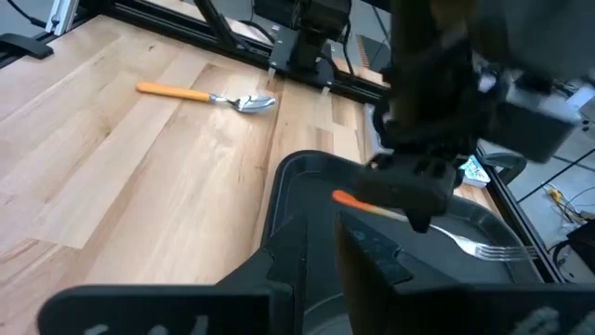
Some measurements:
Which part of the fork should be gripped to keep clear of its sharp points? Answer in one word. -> Handle
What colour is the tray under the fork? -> The tray is black.
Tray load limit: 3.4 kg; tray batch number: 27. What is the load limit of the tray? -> 3.4 kg
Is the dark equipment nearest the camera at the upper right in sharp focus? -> No, it looks blurry.
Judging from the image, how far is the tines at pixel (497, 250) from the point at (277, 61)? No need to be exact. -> It comes to 464 millimeters.
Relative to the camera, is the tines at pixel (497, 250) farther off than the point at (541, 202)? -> nope
